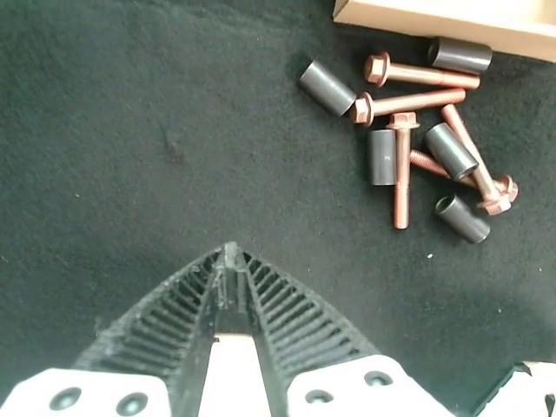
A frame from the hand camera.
- How much distance separates the camera from the surface at (x=517, y=365)? Measure in centimeters. Tell me briefly.
- Maybe 26.6 centimetres.
- The surface at (x=146, y=70) — depth? Measure in centimeters. Tell me briefly.
- Close to 23.9 centimetres.
- Tell me: the surface at (x=137, y=326) or the surface at (x=407, y=228), which is nearer the camera? Tell me briefly.
- The surface at (x=137, y=326) is closer.
- I'd like the distance from the camera to the surface at (x=240, y=115). Measure in centimeters. Tell me briefly.
- 24.3 centimetres.
- I'm wondering how far the surface at (x=240, y=115) is from the surface at (x=433, y=313). Measure in centimeters. Tell me briefly.
- Just about 17.9 centimetres.
- Checking: how far is the surface at (x=433, y=313) from my camera right now? Measure in centimeters. Tell me briefly.
- Somewhere near 26.1 centimetres.
- I'd like the distance from the camera to the surface at (x=182, y=29). Measure in centimeters. Tell me briefly.
- Somewhere near 23.7 centimetres.
